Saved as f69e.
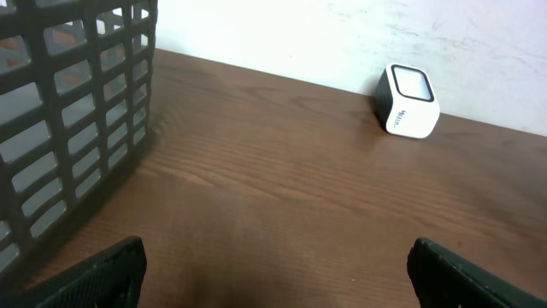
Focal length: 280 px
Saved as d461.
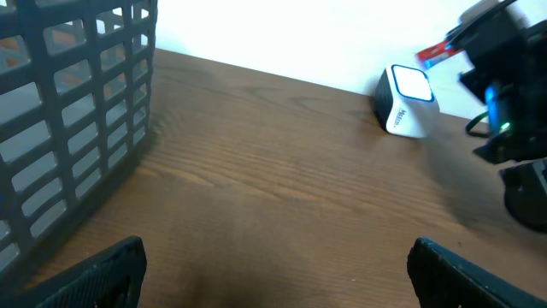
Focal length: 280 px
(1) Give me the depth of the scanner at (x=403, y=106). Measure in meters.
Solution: around 0.451 m
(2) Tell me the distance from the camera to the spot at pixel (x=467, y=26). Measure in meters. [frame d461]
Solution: around 0.293 m
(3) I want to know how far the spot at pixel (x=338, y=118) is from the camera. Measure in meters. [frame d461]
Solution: around 0.493 m
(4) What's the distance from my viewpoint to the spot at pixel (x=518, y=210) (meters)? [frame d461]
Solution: around 0.278 m
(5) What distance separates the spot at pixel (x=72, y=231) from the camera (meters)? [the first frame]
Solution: around 0.234 m
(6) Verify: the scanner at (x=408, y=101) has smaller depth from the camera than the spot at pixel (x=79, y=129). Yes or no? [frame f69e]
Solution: no
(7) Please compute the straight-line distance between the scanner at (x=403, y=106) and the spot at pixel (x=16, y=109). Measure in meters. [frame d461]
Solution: around 0.465 m
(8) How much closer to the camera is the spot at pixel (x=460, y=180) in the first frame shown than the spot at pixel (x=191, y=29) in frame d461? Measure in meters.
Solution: 0.126 m
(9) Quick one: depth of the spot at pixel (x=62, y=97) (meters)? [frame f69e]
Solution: around 0.155 m
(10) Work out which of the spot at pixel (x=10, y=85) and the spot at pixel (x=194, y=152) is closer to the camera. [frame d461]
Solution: the spot at pixel (x=10, y=85)
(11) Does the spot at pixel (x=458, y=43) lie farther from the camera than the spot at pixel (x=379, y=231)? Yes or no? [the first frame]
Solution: yes
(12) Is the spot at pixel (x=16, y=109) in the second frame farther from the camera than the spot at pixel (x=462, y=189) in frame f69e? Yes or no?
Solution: no
